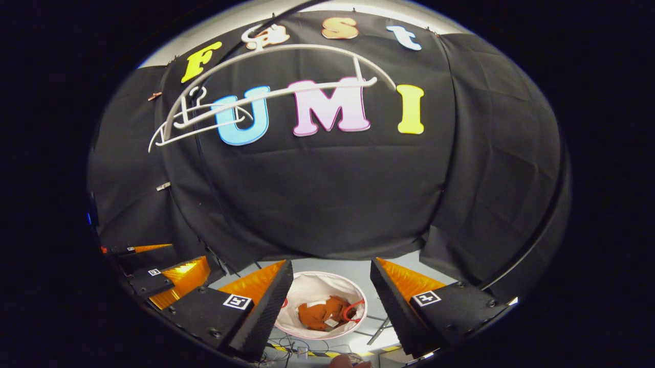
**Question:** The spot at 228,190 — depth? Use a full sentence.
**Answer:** In this image, the depth of the spot at 228,190 is roughly 74 cm.

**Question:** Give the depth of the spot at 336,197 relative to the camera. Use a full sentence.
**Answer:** The spot at 336,197 sits 78 cm from the camera.

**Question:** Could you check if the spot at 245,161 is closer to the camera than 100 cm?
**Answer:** yes

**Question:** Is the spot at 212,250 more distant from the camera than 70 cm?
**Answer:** yes

